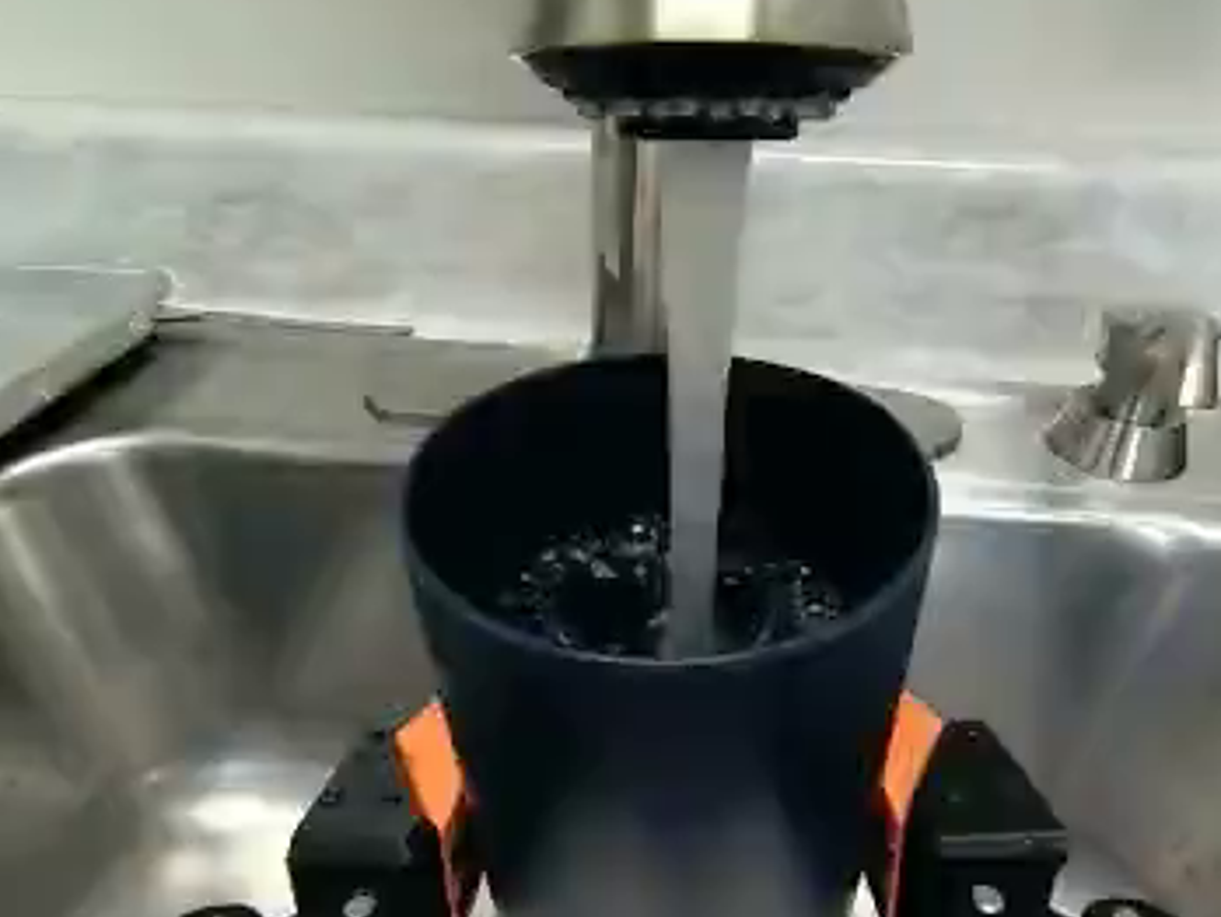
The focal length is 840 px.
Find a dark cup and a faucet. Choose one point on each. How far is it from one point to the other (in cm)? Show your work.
Dark cup: pixel (676, 806), depth ≈ 9.4 cm
Faucet: pixel (1117, 428), depth ≈ 32.8 cm
Difference in the image plane ≈ 19.2 cm
Depth difference = 32.8 - 9.4 = 23.4 cm
Straight-line distance = √(difference in the image plane² + depth difference²) = √(19.2² + 23.4²) = 30.3 cm
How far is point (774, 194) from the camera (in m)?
0.384
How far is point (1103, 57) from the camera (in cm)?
36.0
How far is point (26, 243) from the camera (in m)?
0.451
